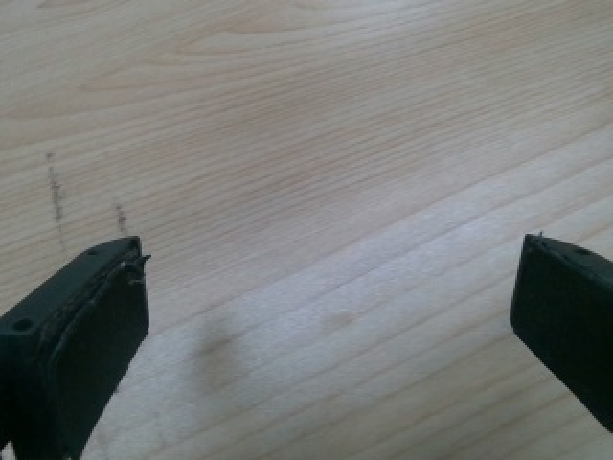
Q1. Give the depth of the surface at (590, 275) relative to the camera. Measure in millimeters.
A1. Estimated at 77 millimeters.

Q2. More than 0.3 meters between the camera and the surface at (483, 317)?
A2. No

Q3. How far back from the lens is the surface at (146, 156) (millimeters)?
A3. 149 millimeters from the camera.

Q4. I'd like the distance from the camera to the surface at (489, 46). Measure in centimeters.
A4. Roughly 16.3 centimeters from the viewpoint.

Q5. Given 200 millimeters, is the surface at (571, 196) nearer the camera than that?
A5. Yes

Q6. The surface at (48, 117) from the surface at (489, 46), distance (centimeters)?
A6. I get 17.3 centimeters.

